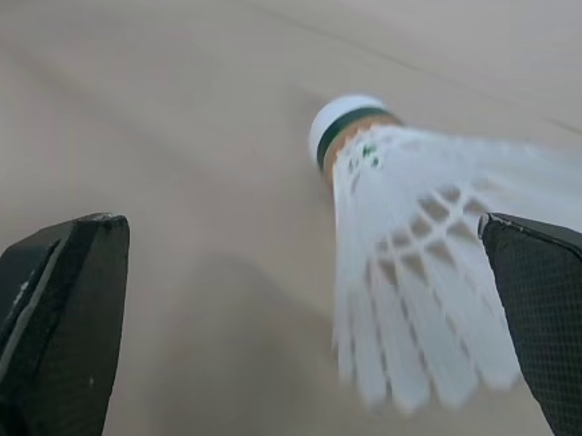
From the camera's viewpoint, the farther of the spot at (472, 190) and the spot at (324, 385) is the spot at (472, 190).
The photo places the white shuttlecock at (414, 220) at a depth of 126 mm.
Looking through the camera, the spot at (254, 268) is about 127 mm away.
